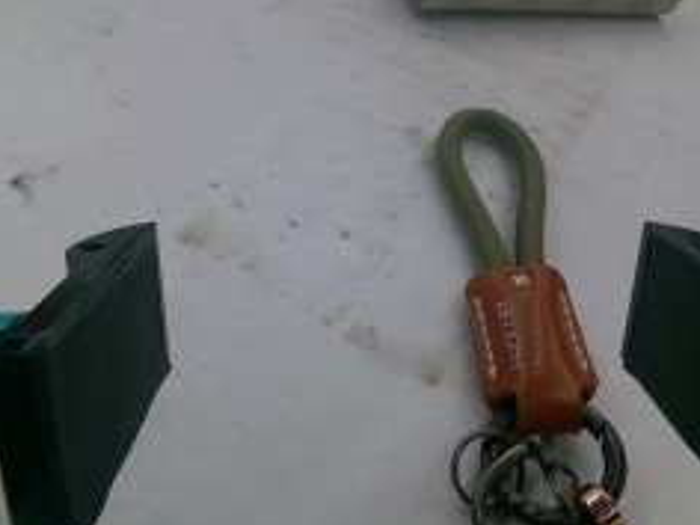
Input: Locate a keychain and estimate the distance from the camera (mm).
Output: 517,345, 139 millimetres
Input: How far is pixel 48,505 from where the picture was taken?
Output: 70 millimetres.
